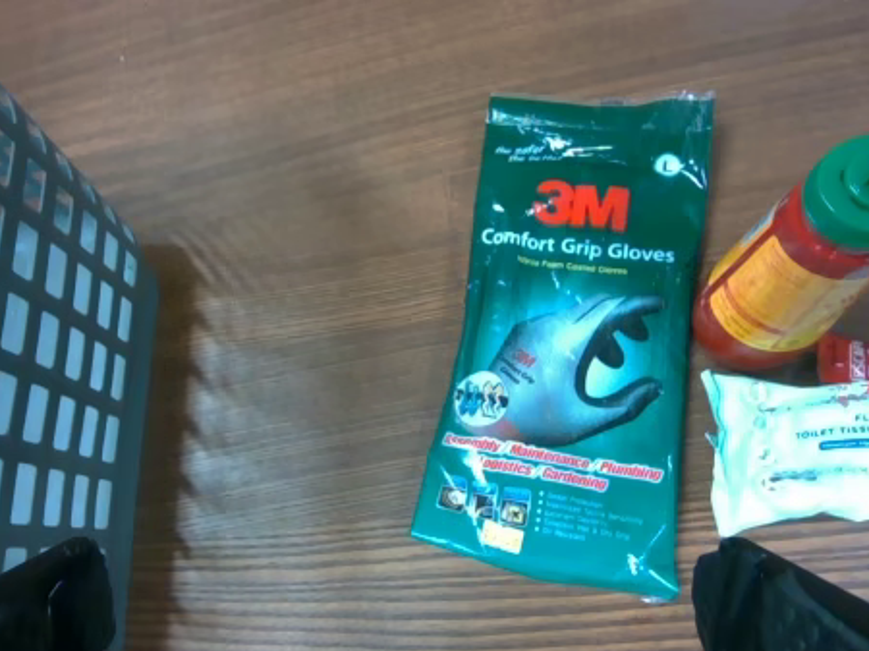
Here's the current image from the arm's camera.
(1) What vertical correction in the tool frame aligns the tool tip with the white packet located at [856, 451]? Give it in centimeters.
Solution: Down: 10.2 cm
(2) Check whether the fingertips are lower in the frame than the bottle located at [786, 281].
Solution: Yes
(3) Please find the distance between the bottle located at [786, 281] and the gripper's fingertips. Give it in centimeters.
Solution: Around 23.5 cm
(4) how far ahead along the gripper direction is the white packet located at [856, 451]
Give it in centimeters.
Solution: Around 17.5 cm
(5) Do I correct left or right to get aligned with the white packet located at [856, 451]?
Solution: Right
